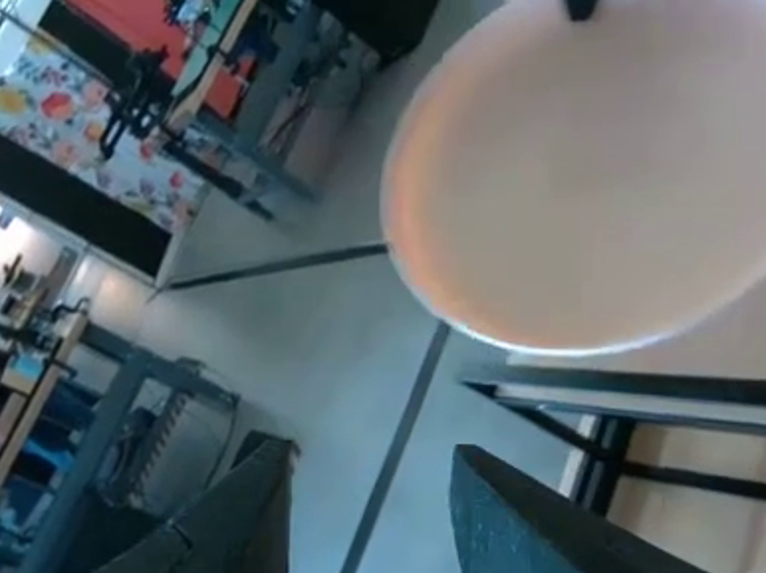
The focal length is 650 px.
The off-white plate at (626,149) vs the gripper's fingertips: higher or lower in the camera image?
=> higher
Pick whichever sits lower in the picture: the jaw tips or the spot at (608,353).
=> the jaw tips
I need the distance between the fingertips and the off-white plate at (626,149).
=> 23.2 cm
